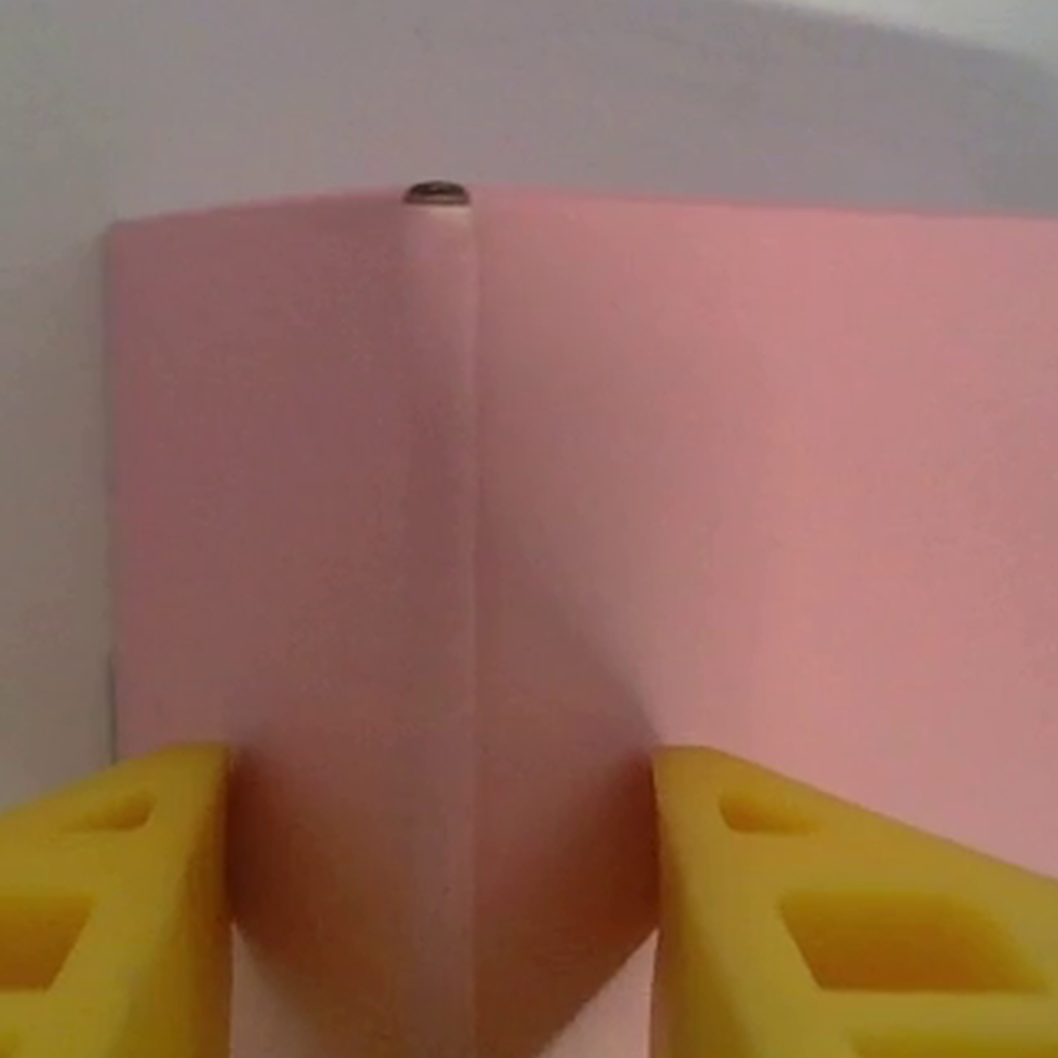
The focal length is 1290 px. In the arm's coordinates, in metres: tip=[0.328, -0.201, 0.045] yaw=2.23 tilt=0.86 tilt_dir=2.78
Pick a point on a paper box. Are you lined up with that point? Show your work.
Paper box: pixel (773, 537)
Where the gripper would land, going straight down: (459, 816)
Error right in the picture: about 0.034 m
Error up in the picture: about 0.016 m
Picture right, in the arm's axes = (cos(yaw), sin(yaw)) = (cos(2.23), sin(2.23)) = (-0.612, 0.790)
Picture up, in the arm's axes = (-sin(yaw), cos(yaw)) = (-0.790, -0.612)
Move = error right * picture right + error up * picture up = 0.034 * (-0.612, 0.790) + 0.016 * (-0.790, -0.612) = (-0.033, 0.017) m
New position = tip + move = (0.328, -0.201) + (-0.033, 0.017) = (0.295, -0.184) m
Length of the move = sqrt((-0.033)^2 + 0.017^2) = 0.037 m
Lined up (within 0.02 m)? 0.037 >= 0.02, so no
